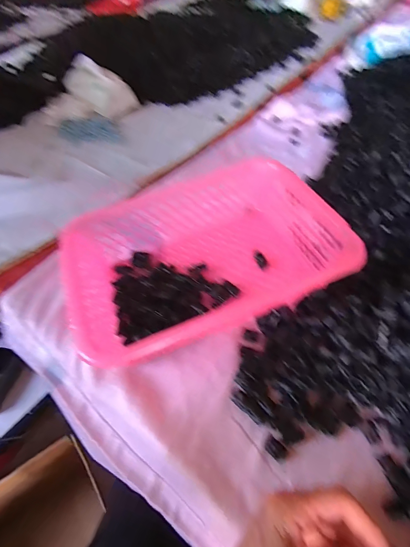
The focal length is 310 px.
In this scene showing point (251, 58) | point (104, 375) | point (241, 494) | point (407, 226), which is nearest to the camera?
point (241, 494)

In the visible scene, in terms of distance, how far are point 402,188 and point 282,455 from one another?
0.360m

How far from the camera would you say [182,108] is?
28.58 inches

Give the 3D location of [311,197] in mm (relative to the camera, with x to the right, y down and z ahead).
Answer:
(136, -97, 395)

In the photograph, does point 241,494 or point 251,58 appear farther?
point 251,58

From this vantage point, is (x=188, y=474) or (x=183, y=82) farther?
(x=183, y=82)

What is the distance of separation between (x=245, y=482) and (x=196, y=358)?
120 mm

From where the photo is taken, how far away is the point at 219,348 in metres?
0.342

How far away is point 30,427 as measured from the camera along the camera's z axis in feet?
2.140

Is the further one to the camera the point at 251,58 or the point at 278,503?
the point at 251,58

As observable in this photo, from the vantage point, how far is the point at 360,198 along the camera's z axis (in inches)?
17.13

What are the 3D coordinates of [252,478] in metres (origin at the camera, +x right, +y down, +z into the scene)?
(0.041, 0.176, 0.267)

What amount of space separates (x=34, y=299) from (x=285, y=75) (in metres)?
0.829

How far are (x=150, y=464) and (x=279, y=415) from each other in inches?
5.07

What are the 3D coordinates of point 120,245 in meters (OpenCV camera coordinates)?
(-0.120, -0.039, 0.439)

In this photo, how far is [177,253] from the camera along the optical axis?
0.437 metres

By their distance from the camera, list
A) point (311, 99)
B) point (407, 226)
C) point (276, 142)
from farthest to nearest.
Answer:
point (311, 99) > point (276, 142) > point (407, 226)

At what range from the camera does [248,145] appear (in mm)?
600

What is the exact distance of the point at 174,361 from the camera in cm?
33.7

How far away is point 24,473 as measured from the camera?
586 millimetres

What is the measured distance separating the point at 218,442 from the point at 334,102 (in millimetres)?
712

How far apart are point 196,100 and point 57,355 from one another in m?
0.659

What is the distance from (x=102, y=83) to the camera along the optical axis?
68.4 centimetres
